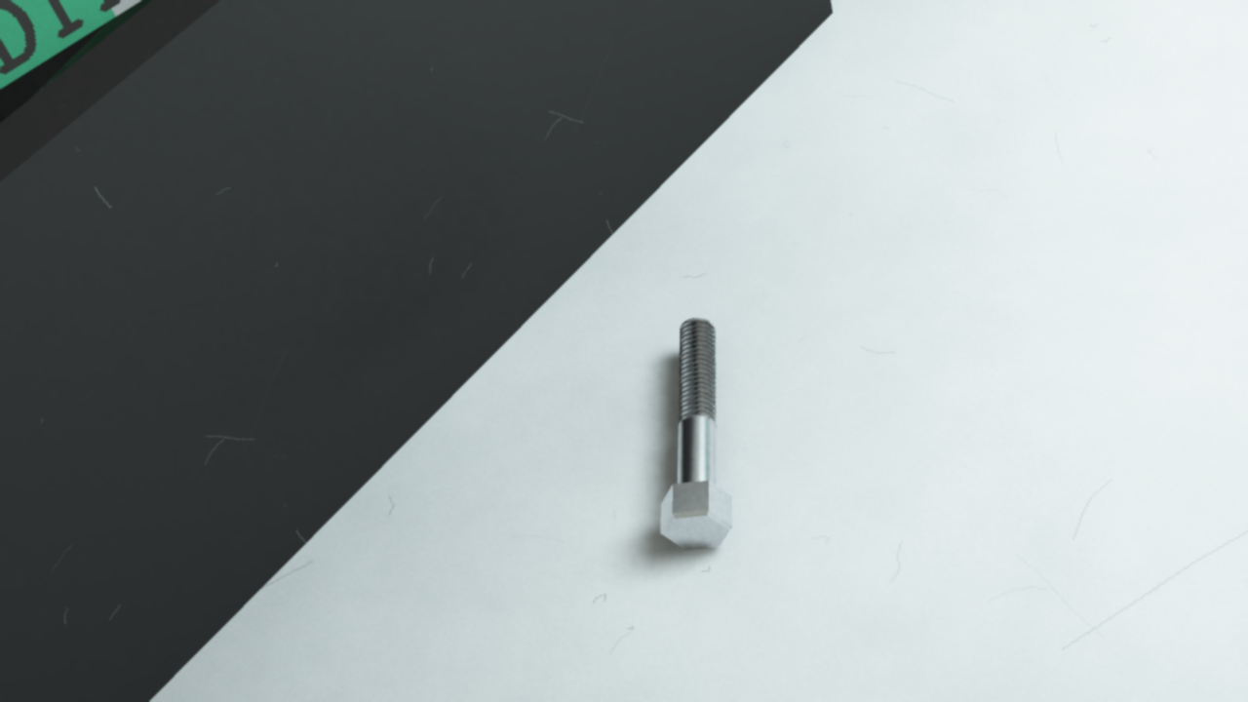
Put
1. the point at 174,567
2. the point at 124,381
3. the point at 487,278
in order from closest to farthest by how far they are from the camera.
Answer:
the point at 124,381, the point at 174,567, the point at 487,278

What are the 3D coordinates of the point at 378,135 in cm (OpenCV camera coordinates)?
(-4.8, -4.2, 37.4)

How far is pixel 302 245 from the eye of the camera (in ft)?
1.21

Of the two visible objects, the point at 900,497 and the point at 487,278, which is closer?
the point at 900,497

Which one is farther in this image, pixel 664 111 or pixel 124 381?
pixel 664 111

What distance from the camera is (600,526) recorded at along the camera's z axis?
1.285 feet

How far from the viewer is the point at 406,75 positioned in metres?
0.37

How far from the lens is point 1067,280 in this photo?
408 mm

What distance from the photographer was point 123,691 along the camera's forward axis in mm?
380

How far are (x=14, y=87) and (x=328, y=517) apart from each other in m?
0.19

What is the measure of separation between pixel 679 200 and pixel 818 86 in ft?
0.15

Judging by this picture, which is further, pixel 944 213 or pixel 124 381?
pixel 944 213

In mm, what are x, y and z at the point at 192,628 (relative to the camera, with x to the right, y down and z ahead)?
(-87, 56, 389)

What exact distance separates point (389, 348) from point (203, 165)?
72mm

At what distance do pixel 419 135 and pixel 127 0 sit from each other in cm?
6.5

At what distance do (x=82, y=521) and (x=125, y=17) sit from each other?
130 mm

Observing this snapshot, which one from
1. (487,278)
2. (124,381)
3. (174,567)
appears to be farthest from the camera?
(487,278)

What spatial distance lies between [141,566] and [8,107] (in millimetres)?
201

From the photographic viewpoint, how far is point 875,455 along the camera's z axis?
1.274 feet

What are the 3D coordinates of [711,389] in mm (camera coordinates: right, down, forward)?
(18, 8, 399)

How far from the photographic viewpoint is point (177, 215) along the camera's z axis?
0.34 meters

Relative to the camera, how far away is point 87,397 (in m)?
0.34

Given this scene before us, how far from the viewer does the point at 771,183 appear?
0.45 metres
